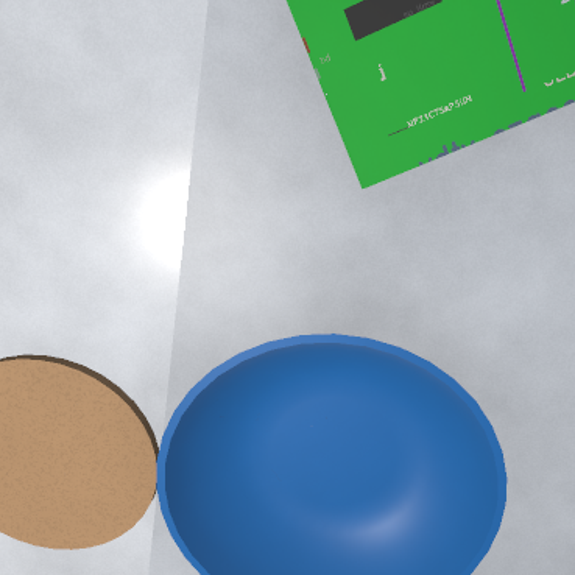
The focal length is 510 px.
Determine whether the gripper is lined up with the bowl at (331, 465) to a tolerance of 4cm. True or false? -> false
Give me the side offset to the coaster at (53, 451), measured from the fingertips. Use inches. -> left: 4.5in
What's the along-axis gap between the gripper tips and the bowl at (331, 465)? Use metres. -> approximately 0.106m
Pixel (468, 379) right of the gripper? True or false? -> true
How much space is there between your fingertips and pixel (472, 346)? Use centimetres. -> approximately 12.3cm
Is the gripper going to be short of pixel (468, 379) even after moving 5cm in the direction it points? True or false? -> true
